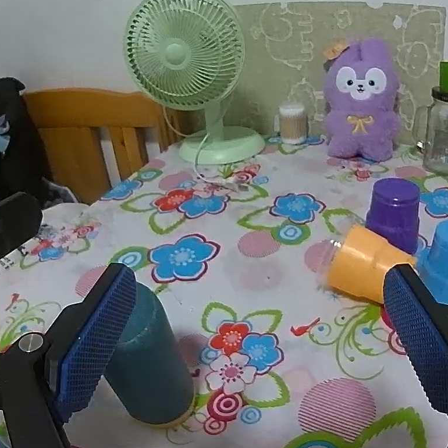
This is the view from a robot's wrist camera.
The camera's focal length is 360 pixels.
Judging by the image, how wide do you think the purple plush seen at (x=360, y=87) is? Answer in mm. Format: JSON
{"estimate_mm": 125}
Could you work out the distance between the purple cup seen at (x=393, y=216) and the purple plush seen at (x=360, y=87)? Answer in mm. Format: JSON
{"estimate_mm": 323}
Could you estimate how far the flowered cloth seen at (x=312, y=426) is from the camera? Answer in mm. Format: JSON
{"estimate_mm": 213}
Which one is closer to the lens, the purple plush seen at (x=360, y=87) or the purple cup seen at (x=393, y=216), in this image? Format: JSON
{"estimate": "purple cup"}
